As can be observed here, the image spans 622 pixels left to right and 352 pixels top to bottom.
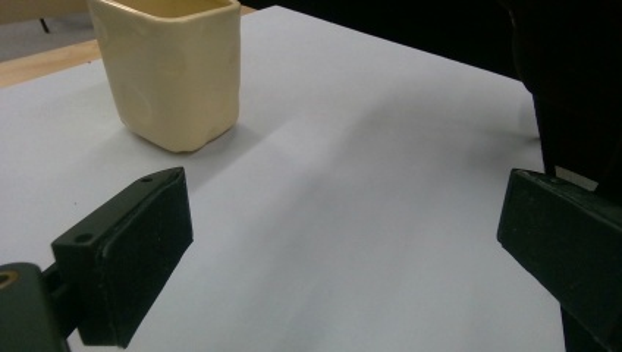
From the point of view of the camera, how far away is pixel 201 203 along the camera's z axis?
236 mm

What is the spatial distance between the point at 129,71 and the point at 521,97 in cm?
50.3

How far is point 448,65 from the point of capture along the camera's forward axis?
519 mm

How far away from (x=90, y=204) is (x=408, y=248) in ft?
0.749

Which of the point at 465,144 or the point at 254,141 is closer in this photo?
the point at 254,141

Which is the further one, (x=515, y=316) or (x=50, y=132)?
(x=50, y=132)

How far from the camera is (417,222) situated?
25.5 cm

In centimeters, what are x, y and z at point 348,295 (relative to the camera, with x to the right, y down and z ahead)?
(2.3, 7.5, 19.9)

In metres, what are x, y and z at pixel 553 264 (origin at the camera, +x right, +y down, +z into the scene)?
(0.052, 0.019, 0.068)

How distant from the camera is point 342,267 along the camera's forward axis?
0.702 feet

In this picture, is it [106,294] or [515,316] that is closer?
[106,294]

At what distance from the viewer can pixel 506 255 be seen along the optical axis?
9.54 inches

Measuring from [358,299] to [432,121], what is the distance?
257mm

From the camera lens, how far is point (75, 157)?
251 millimetres

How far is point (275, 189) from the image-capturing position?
258 mm

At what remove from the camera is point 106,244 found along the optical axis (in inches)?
2.39

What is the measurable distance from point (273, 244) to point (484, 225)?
0.575ft

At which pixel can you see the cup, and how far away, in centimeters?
[170,69], 21.5 centimeters
